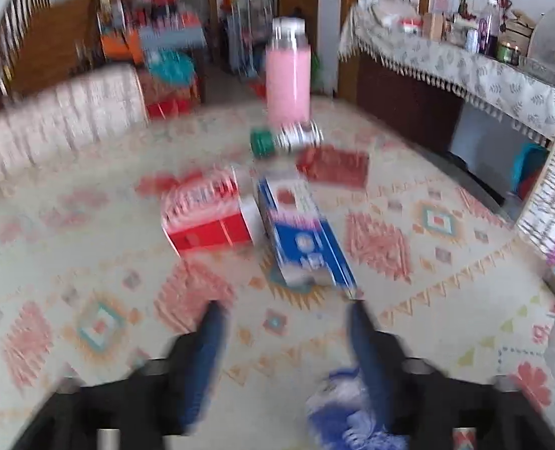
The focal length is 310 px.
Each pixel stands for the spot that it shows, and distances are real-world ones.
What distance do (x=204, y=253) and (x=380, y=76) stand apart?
148.4 cm

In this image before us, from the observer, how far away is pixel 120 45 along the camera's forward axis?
1992mm

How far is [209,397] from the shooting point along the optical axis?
0.192 m

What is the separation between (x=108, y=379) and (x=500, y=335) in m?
0.335

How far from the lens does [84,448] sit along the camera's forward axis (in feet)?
0.158

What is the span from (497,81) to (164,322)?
46.99 inches

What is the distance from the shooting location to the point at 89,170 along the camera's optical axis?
17.71 inches

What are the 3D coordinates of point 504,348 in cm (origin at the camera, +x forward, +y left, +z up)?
(20.0, -19.8, -10.9)

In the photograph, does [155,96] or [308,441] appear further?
[155,96]

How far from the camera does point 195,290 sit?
0.872ft

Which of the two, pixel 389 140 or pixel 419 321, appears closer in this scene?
pixel 419 321

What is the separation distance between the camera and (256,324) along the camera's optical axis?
240mm

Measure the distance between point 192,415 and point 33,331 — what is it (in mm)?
270

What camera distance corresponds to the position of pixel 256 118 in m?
0.562

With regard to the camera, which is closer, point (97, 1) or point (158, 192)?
point (158, 192)

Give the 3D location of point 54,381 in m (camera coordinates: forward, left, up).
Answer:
(0.187, 0.192, -0.132)

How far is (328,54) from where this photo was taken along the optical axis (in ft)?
8.660

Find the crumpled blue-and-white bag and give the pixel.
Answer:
(360, 436)
